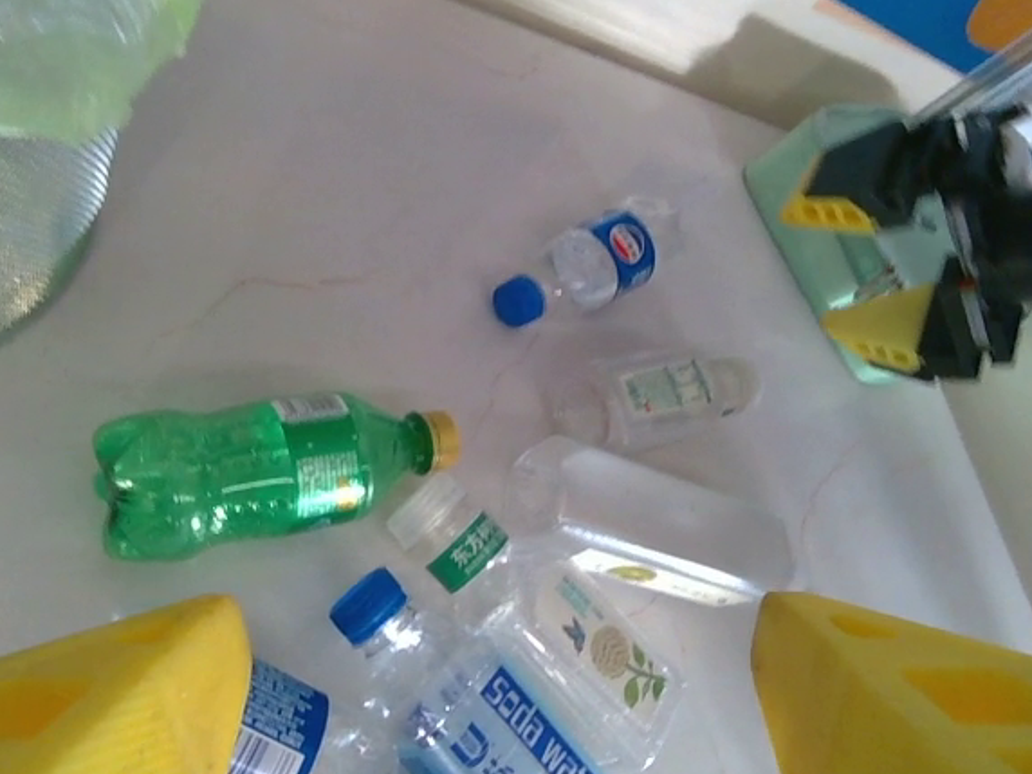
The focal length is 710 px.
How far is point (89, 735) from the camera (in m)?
0.060
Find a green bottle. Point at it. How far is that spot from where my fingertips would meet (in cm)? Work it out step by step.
Where the fingertips would meet: pixel (500, 631), depth ≈ 9.4 cm
Green bottle: pixel (188, 484), depth ≈ 27.2 cm
Ahead = object depth − fingertip depth = 27.2 − 9.4 = 17.8 cm
Right of the fingertips ≈ -11.7 cm
Down from the fingertips ≈ 1.0 cm
Straight-line distance = √(ahead² + right² + down²) = √(17.8² + (-11.7)² + 1.0²) = 21.3 cm
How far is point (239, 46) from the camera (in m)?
0.446
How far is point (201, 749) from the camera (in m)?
0.081
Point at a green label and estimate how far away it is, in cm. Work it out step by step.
Position in the image: (473, 549)
Edges: (440, 582), (497, 525)
Apparent size = √((497 − 440)² + (582 − 525)²) = 81 px
Actual size ≈ 3.9 cm
Depth = focal length × actual size / apparent size = 710 × 3.9 / 81 = 34.2 cm
